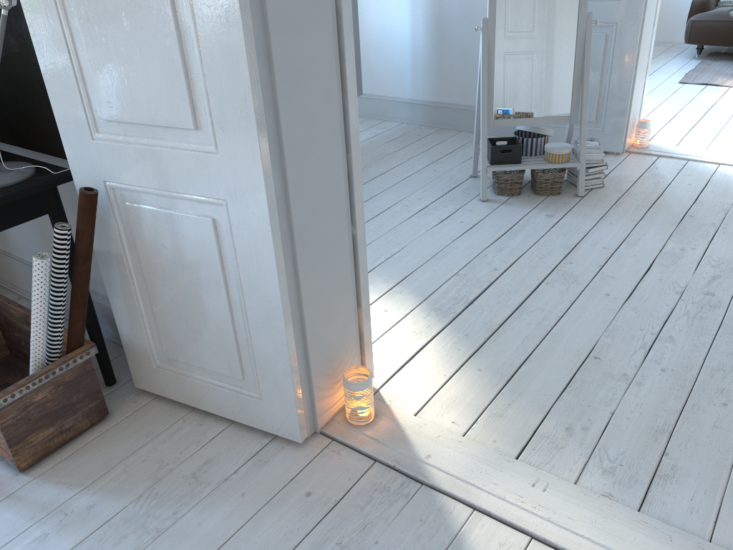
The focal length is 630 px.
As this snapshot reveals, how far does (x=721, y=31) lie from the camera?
5.95m

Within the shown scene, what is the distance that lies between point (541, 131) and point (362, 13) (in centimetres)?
198

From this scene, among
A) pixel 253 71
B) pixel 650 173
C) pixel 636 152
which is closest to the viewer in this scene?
pixel 253 71

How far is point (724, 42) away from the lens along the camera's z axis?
5977mm

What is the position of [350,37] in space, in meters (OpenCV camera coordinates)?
(-0.04, -0.62, 1.58)

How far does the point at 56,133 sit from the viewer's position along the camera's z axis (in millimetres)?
1958

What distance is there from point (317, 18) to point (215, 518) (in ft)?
4.19

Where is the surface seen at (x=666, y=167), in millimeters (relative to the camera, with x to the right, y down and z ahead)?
(1765, -704, 3740)

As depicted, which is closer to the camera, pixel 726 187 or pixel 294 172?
pixel 294 172

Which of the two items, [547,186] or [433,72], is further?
[433,72]

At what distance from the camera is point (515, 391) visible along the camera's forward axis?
205cm

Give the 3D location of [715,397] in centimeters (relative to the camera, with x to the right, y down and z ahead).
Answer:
(108, 35, 197)

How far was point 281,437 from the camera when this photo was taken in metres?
1.92

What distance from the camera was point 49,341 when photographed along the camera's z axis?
1843 millimetres

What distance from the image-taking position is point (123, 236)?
1.80 metres

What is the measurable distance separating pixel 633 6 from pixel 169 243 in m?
3.08

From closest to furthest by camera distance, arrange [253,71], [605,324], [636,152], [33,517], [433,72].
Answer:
[253,71]
[33,517]
[605,324]
[636,152]
[433,72]

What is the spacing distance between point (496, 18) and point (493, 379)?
1.97 meters

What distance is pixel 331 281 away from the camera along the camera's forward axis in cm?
178

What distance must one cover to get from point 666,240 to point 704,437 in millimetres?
1322

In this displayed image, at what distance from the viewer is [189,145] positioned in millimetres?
1523

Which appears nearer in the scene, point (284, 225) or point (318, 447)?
point (284, 225)

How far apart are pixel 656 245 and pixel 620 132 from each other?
1287 mm
